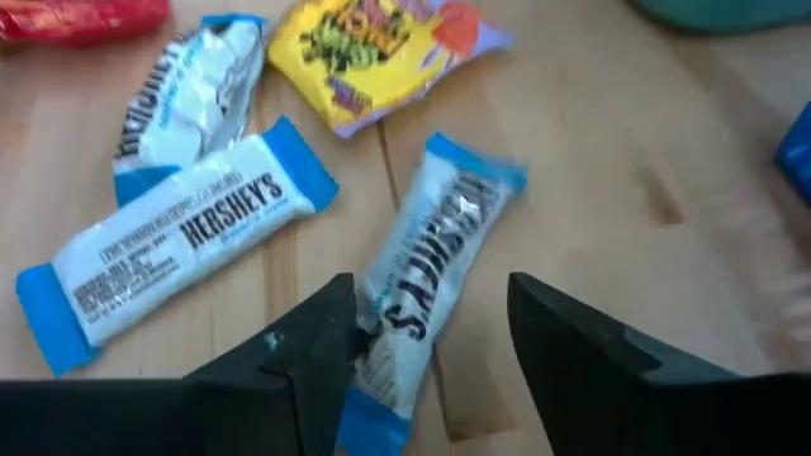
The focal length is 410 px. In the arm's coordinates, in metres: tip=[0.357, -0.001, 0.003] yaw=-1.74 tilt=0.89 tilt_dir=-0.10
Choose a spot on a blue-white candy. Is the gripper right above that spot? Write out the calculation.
Blue-white candy: at (442, 247)
Spot straight below the gripper: (444, 297)
Error right in the picture ≈ 0.000 m
Error up in the picture ≈ 0.012 m
Picture right, in the arm's axes = (cos(yaw), sin(yaw)) = (cos(-1.74), sin(-1.74)) = (-0.168, -0.986)
Picture up, in the arm's axes = (-sin(yaw), cos(yaw)) = (0.986, -0.168)
Move = error right × picture right + error up × picture up = 0.000 × (-0.168, -0.986) + 0.012 × (0.986, -0.168) = (0.012, -0.002) m
Target = tip + move = (0.357, -0.001) + (0.012, -0.002) = (0.369, -0.003) m
Distance to move = √(0.012² + (-0.002)²) = 0.012 m
Lined up (within 0.02 m)? 0.012 < 0.02, so yes
